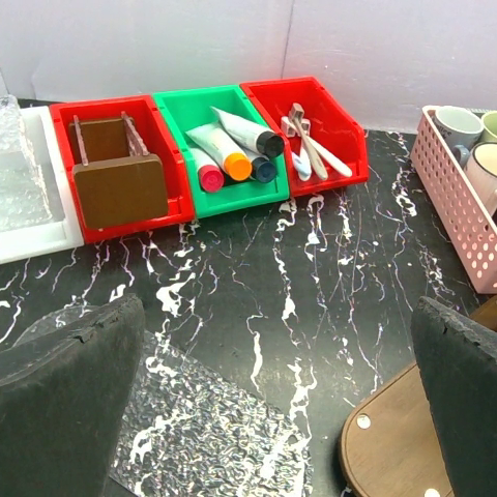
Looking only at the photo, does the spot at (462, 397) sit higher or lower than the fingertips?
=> lower
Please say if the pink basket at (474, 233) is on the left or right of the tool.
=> right
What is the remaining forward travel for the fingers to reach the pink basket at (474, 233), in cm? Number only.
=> 27.1
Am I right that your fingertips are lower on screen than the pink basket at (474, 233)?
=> yes
